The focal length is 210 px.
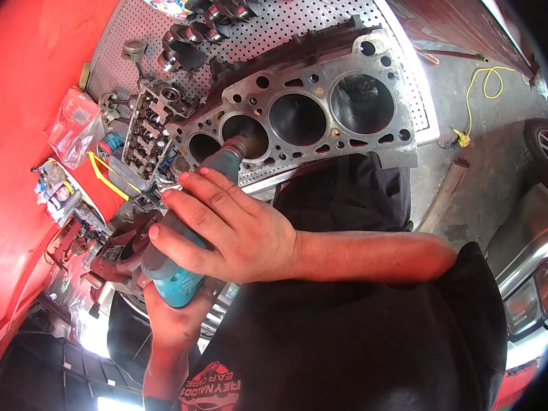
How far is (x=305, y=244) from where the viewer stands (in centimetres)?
22.1

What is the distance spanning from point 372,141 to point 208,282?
261 mm

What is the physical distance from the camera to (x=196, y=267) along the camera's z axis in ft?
0.49

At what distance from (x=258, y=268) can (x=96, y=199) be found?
1.05 m

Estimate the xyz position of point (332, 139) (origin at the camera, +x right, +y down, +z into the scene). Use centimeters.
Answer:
(7.2, -8.0, 24.1)

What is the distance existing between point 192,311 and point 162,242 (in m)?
0.09

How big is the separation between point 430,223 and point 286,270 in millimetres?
1576

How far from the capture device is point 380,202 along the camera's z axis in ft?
1.29

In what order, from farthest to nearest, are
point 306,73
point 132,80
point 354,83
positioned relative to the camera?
point 132,80 > point 354,83 > point 306,73

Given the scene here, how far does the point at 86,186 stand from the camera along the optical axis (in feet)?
2.34

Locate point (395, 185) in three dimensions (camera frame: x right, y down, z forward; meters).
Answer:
(0.269, -0.046, 0.408)

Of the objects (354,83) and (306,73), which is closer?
(306,73)

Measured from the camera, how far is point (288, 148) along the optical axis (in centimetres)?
27.4

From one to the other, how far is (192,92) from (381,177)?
1.779ft

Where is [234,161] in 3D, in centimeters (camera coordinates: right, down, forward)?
(-4.5, -5.1, 23.6)

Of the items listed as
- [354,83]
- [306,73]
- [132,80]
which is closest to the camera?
[306,73]

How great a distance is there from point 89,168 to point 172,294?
96.3 centimetres

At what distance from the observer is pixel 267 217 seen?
0.19m

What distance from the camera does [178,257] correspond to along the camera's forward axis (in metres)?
0.14

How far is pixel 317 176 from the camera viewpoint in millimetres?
581

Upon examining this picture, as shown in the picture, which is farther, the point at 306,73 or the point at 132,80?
the point at 132,80

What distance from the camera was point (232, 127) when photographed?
0.30 meters
